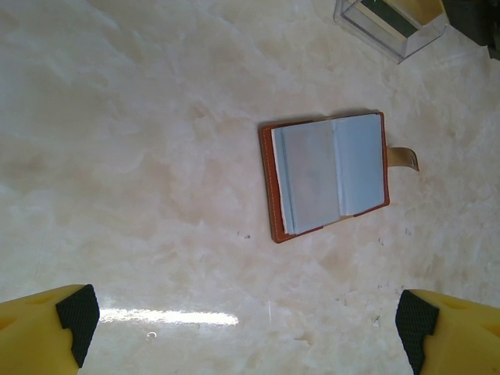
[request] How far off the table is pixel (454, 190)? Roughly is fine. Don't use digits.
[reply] zero millimetres
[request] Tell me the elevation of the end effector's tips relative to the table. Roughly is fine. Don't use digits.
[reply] one hundred forty-five millimetres
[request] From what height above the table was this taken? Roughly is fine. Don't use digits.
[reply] two hundred twenty-three millimetres
